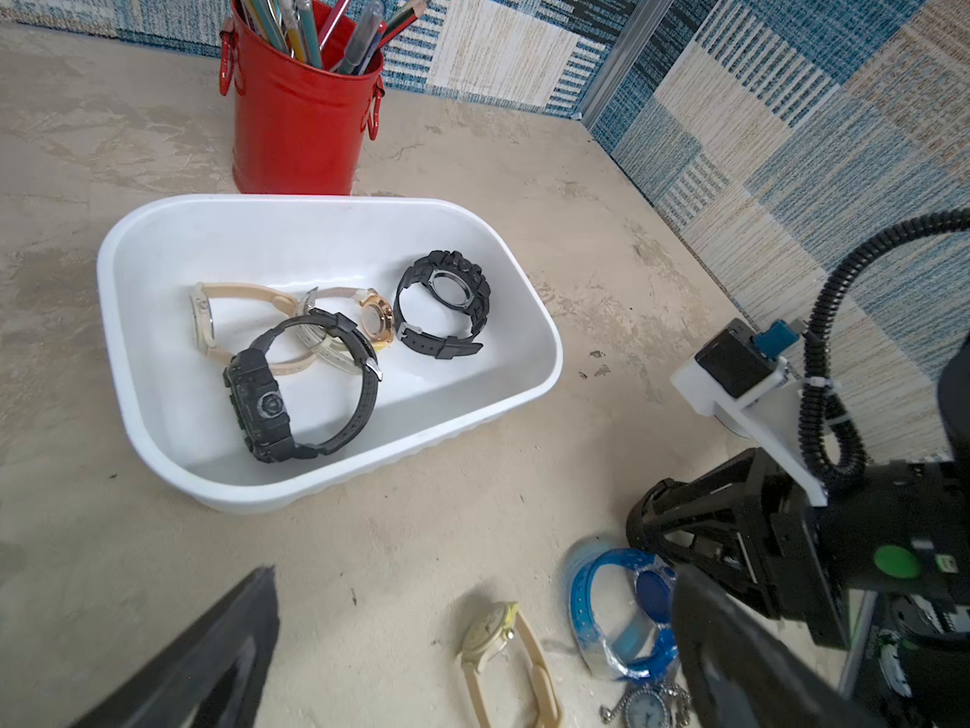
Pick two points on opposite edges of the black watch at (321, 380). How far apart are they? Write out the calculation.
Physical size ≈ 7.8 cm
Edges: (235, 411), (377, 361)
Size in the image = sqrt((377 - 235)^2 + (411 - 361)^2) = 151 px
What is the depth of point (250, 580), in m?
0.084
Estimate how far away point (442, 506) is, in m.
0.252
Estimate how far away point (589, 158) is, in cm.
66.0
